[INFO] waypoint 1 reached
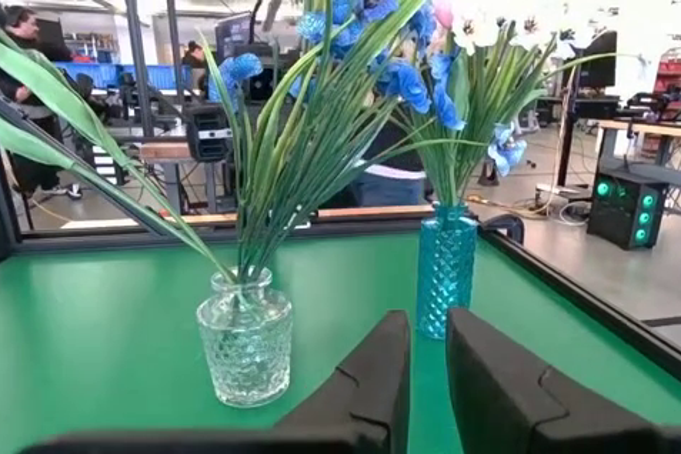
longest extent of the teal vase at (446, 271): 130 mm
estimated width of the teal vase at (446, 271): 49 mm
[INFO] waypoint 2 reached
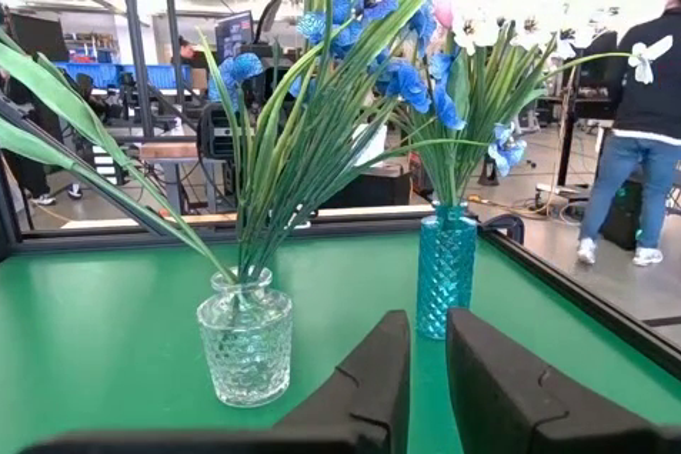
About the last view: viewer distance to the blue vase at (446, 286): 433 mm
